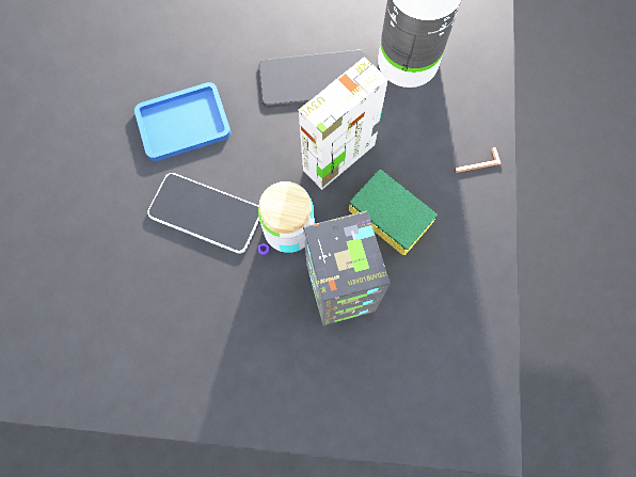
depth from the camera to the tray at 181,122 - 822 millimeters.
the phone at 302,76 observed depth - 835 millimeters.
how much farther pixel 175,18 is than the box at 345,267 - 286 millimeters.
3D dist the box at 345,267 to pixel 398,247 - 185 millimeters.
